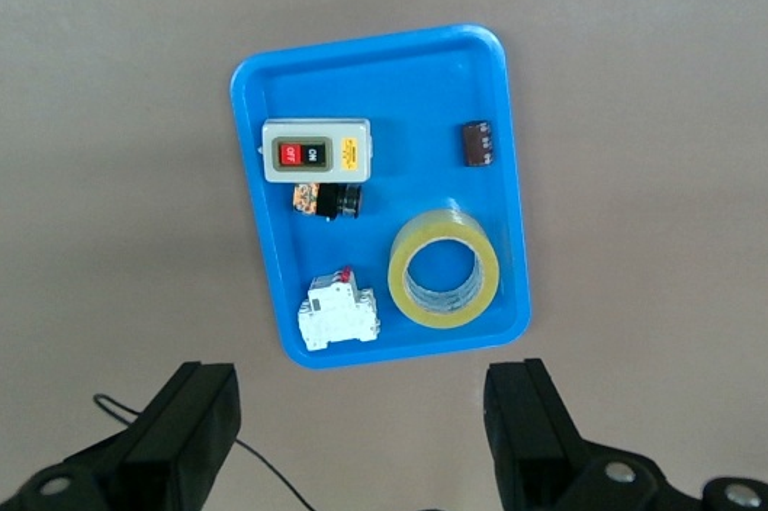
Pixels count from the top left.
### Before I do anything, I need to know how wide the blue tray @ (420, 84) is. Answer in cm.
roughly 26.2 cm

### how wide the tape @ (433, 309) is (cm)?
Around 10.9 cm, I'd say.

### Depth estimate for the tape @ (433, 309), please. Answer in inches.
Maybe 22.5 in.

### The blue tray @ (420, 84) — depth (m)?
I'd estimate 0.562 m.

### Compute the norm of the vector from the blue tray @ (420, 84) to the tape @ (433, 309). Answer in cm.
Straight line: 22.7 cm.

